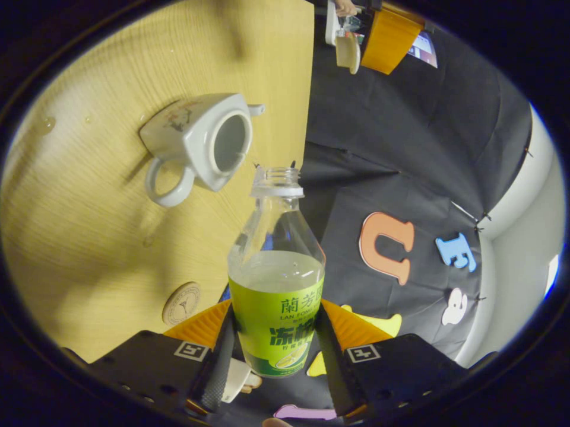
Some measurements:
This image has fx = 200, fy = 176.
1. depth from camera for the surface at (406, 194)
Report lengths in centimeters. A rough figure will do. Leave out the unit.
76
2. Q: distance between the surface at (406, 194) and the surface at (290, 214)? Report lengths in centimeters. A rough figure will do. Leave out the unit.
86
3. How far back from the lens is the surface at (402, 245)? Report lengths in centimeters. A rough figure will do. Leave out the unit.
68
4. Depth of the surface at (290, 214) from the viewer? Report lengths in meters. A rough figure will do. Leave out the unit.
0.11
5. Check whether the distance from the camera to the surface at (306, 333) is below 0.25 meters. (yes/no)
yes
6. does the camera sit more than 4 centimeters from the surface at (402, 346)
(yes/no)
yes
